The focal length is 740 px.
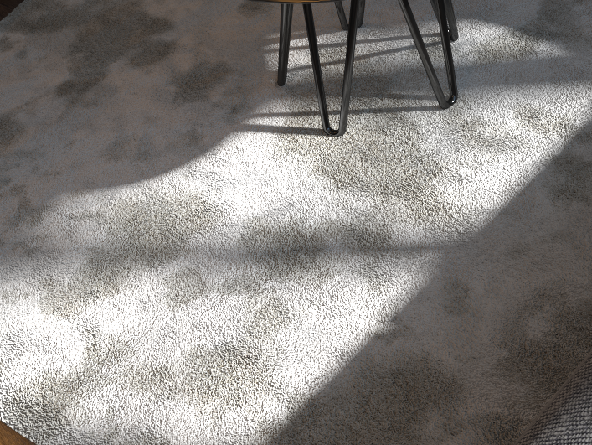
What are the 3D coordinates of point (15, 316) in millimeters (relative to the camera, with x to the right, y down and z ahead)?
(-636, 212, 1656)

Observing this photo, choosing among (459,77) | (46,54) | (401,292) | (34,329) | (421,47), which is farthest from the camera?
(46,54)

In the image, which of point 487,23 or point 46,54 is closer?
point 487,23

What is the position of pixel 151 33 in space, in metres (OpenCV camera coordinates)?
(-0.47, -0.61, 2.45)

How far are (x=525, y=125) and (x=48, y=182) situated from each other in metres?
1.23

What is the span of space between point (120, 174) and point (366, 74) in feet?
2.36

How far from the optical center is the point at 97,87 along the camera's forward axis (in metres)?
2.28

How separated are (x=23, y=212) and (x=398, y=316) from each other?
1.04 m

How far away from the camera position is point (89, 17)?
2615 millimetres

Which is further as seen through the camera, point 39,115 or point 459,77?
point 39,115

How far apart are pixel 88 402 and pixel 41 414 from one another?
0.10 meters

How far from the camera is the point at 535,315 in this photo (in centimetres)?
141

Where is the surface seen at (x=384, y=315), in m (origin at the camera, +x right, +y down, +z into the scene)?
(0.18, 0.19, 1.48)

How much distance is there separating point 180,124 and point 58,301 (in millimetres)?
637

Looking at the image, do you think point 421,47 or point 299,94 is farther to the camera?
point 299,94

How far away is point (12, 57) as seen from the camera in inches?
98.6

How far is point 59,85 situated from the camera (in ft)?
7.65

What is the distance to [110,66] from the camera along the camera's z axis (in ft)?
7.70

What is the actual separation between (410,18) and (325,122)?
0.32 metres

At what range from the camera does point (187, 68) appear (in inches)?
88.9

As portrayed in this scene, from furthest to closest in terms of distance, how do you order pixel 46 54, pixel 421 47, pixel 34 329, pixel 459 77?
pixel 46 54
pixel 459 77
pixel 421 47
pixel 34 329

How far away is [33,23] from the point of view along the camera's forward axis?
104 inches

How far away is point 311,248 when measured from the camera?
5.40 feet
